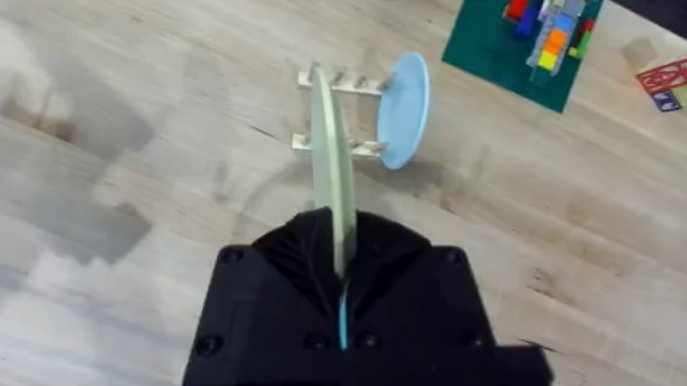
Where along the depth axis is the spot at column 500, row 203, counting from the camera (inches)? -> Roughly 20.2 inches.
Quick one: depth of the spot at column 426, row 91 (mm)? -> The camera is 380 millimetres from the spot at column 426, row 91.
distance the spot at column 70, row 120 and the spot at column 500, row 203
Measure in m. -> roughly 0.476 metres
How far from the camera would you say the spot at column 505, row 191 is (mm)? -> It's roughly 514 millimetres from the lens.
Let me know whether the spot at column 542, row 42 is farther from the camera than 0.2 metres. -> yep
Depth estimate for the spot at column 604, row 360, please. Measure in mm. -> Looks like 535 millimetres.
